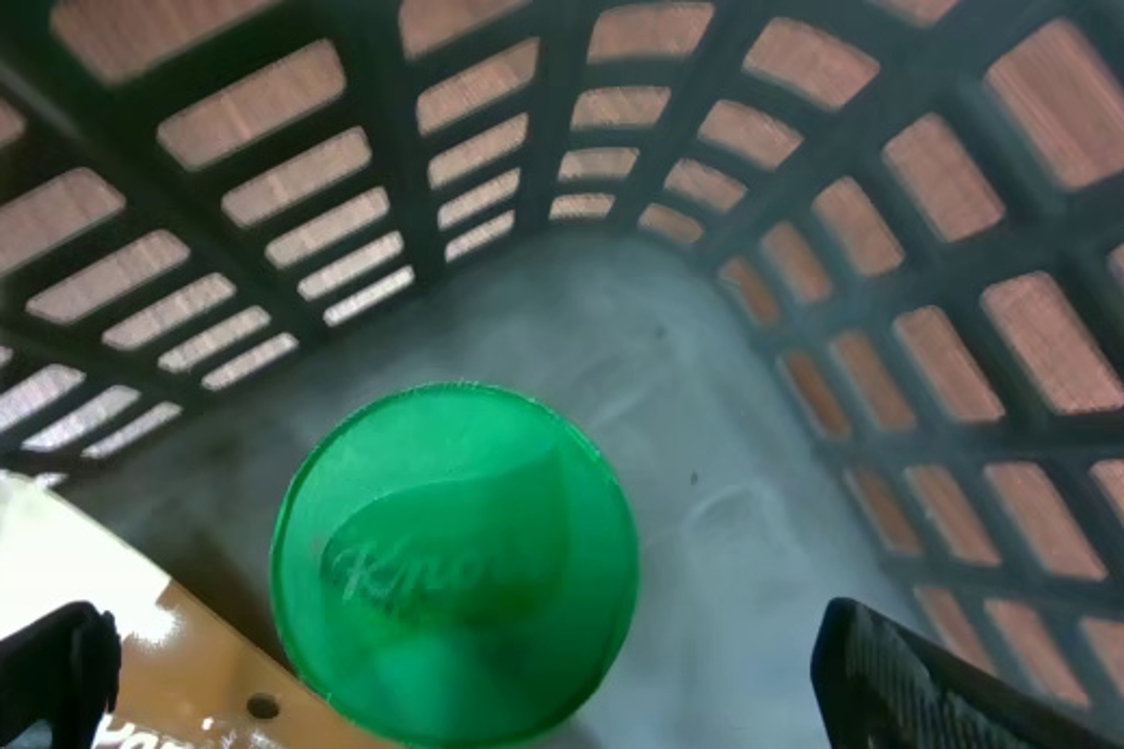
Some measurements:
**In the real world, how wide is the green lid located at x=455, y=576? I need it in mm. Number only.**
64

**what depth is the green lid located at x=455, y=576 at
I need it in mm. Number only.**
123

